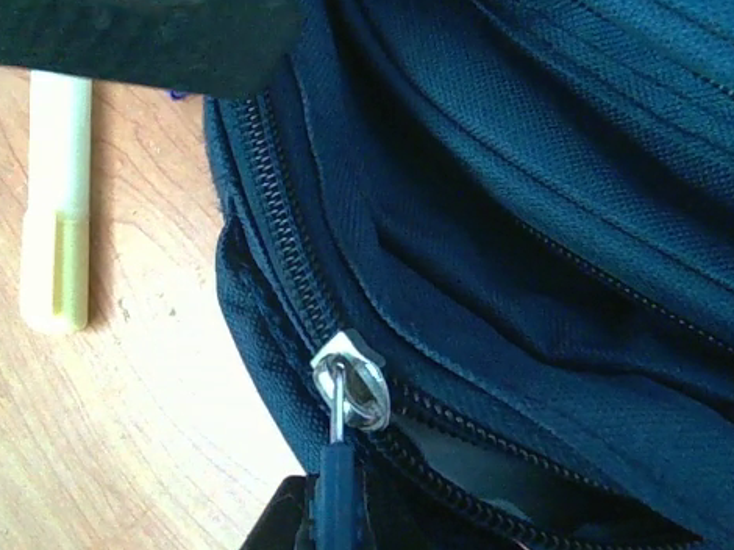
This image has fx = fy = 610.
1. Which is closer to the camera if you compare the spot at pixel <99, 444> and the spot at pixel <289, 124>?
the spot at pixel <289, 124>
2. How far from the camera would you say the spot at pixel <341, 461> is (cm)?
7.9 cm
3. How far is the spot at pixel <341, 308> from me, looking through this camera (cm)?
11.6 cm
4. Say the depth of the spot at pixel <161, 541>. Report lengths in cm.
21.6 cm
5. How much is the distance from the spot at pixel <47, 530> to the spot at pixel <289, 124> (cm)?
20.5 cm
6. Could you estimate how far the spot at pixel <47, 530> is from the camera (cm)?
23.1 cm
